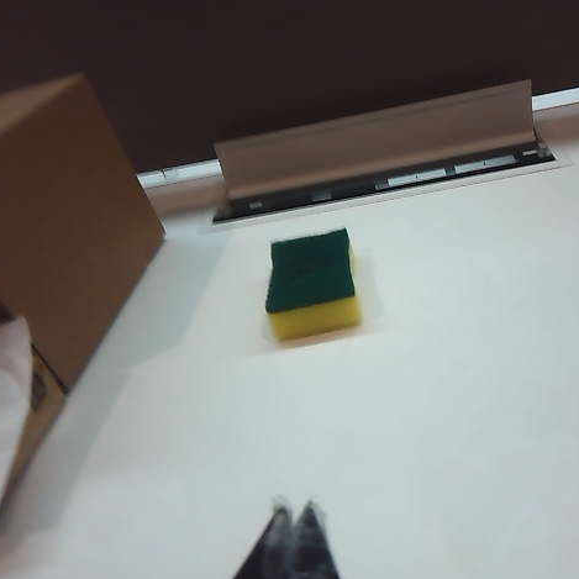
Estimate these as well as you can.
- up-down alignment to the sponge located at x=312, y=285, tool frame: down: 5.5in
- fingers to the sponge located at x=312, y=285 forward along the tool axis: 12.2in
